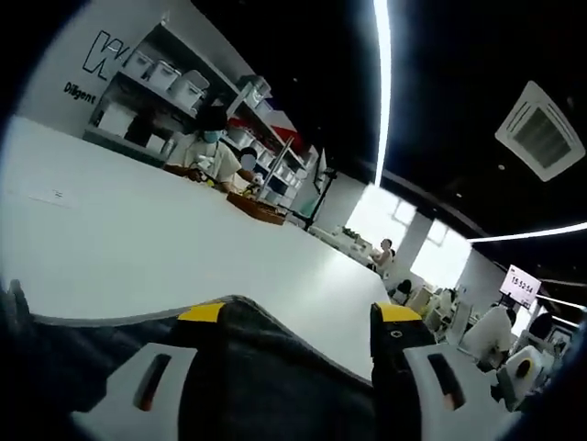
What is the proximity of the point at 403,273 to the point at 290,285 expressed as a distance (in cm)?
533.8

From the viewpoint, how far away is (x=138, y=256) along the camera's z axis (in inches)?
4.74

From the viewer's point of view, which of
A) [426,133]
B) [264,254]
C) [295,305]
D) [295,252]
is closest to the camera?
[295,305]

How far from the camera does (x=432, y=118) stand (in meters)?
2.033

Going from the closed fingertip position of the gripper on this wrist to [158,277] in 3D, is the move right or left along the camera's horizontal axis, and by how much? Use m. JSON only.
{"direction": "left", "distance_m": 0.108}

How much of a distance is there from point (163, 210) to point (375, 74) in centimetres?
286.0

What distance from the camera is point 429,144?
8.517ft

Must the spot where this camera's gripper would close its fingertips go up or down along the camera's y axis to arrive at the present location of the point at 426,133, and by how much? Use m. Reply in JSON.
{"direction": "up", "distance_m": 1.479}

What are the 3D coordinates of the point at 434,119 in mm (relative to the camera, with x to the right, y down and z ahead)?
(2026, -1493, 2040)

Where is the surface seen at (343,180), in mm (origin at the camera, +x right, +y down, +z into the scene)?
(1259, -1103, 5104)

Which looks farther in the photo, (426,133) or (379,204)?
(379,204)

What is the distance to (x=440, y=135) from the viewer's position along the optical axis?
2.222 meters

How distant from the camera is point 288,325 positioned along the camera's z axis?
174mm

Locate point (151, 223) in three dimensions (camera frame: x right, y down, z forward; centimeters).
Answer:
(-16.6, 0.3, 17.6)

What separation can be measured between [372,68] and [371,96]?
0.558 metres

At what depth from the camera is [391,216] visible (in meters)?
4.791

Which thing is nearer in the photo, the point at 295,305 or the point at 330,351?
the point at 330,351

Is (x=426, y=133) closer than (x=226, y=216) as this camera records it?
No

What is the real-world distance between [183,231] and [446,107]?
3.003m

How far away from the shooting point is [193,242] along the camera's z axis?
209mm

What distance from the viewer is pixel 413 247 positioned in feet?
15.003

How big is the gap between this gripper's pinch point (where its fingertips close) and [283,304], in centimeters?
9.7

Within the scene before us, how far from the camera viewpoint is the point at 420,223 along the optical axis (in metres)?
4.582

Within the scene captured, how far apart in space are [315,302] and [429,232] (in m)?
5.542

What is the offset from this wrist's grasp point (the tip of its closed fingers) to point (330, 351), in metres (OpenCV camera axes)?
(0.037, 0.081, 0.039)

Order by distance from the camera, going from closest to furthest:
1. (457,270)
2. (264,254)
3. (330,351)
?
(330,351)
(264,254)
(457,270)

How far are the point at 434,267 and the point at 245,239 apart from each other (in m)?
5.655
